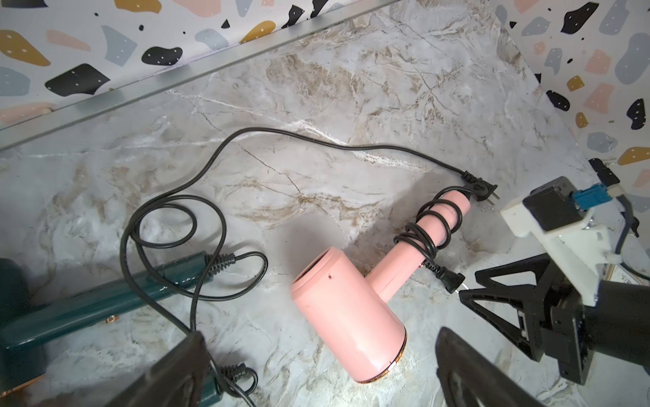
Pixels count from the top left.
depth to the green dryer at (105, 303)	0.21 m
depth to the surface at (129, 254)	0.26 m
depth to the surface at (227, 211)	0.28 m
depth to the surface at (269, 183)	0.29 m
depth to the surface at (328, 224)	0.30 m
